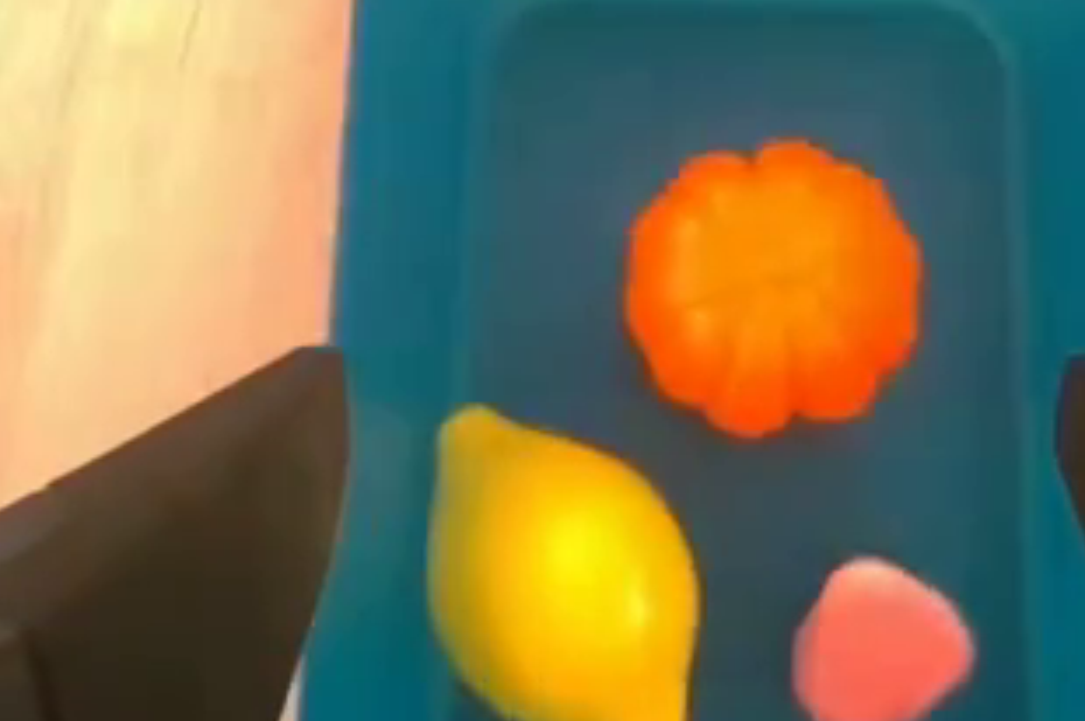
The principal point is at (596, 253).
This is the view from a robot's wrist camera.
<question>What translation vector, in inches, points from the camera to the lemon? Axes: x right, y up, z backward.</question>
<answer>(-0.1, -2.1, -7.0)</answer>
